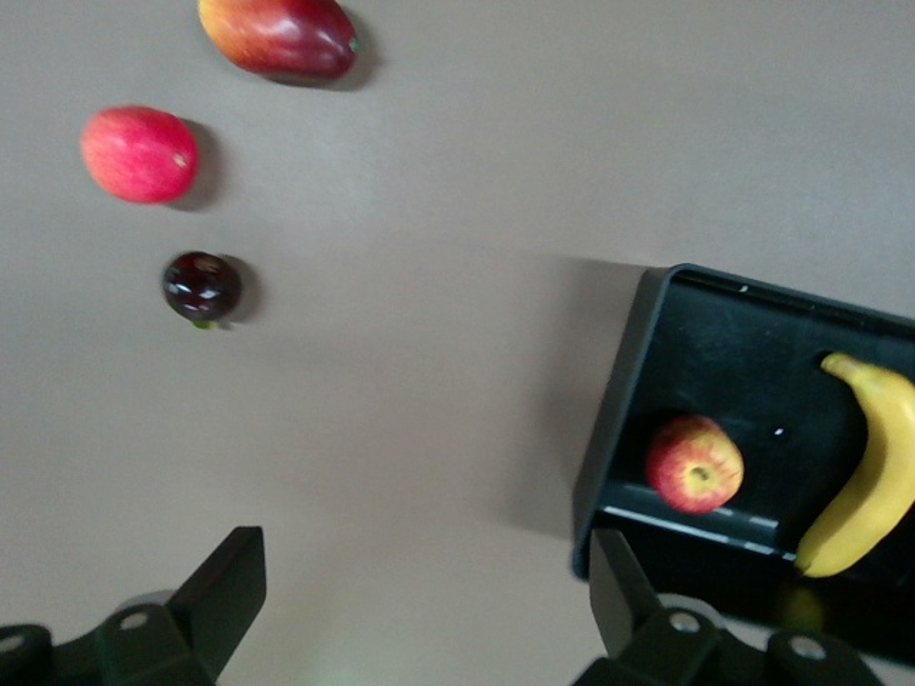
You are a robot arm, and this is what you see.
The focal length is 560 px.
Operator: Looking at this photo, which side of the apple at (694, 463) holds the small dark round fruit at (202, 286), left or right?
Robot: Left
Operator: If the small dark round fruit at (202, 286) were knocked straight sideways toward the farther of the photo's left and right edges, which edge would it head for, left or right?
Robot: Right
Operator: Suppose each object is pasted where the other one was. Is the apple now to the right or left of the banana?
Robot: Right
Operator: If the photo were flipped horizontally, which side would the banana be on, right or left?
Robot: Left
